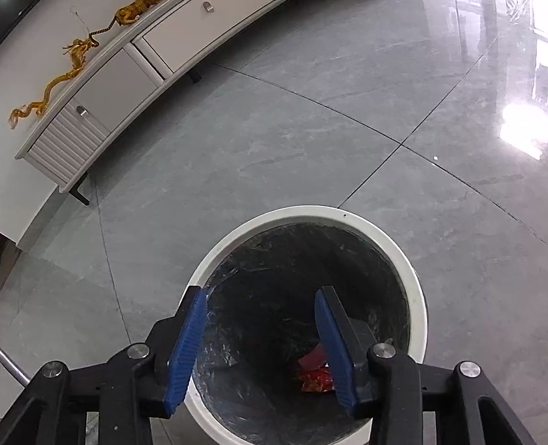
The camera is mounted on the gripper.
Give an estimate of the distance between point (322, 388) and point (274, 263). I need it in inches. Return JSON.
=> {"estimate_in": 8}
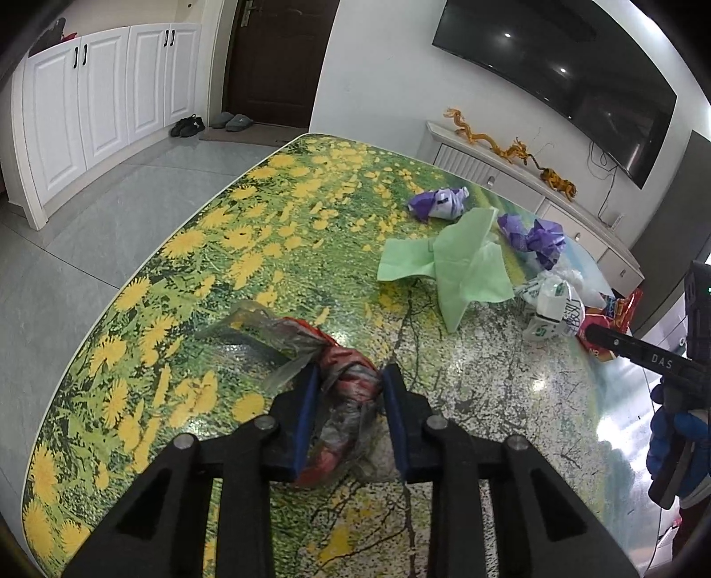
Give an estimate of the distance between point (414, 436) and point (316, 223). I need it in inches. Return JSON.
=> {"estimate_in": 7}
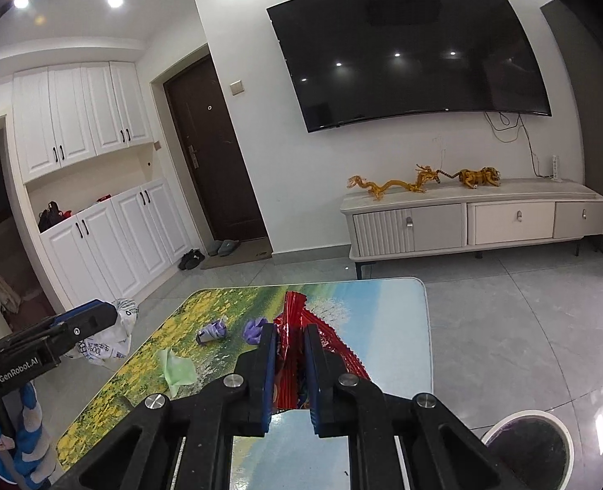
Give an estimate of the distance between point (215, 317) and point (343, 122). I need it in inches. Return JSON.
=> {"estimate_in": 47}
